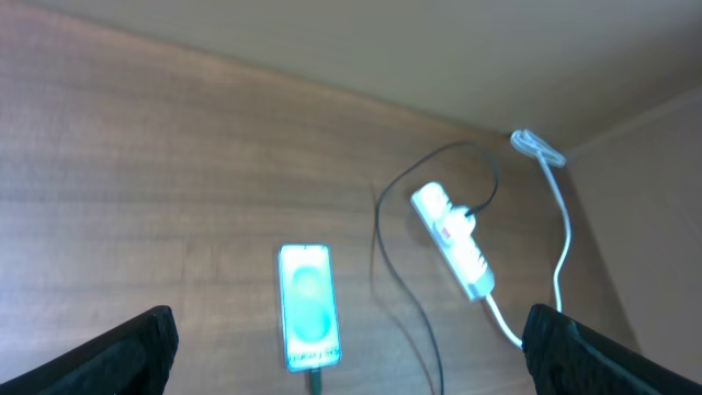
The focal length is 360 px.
(1) quick check: the point at [142, 132] or the point at [531, 121] closer to cam? Answer in JSON.
Solution: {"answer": "point at [142, 132]"}
(2) What's the depth of the point at [383, 307] in this frame, in mm? Answer in JSON.
Solution: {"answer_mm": 503}
(3) From this vantage point, how far off is the point at [614, 269], in mm? Answer in JSON.
Solution: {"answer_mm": 852}
